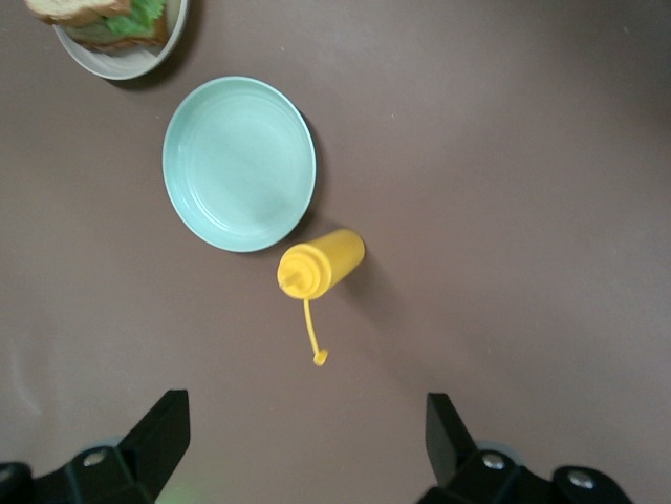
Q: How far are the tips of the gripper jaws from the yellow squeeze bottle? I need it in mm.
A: 174 millimetres
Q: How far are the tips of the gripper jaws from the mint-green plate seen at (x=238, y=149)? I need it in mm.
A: 388 millimetres
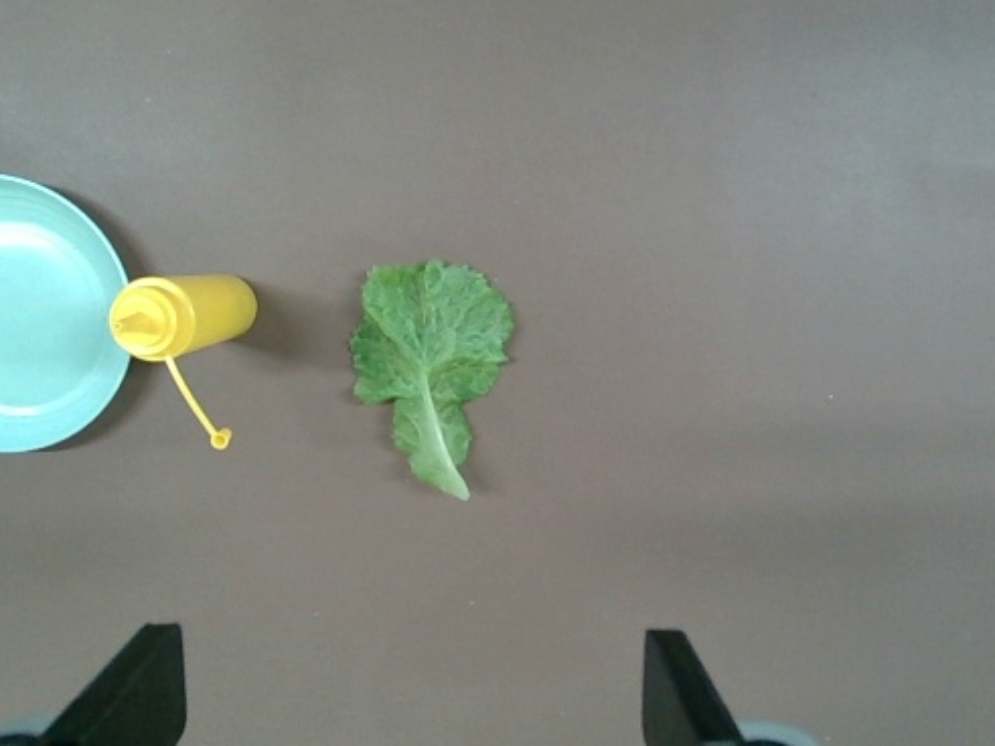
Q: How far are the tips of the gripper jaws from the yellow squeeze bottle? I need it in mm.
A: 318 millimetres
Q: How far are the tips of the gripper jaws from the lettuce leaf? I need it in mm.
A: 406 millimetres
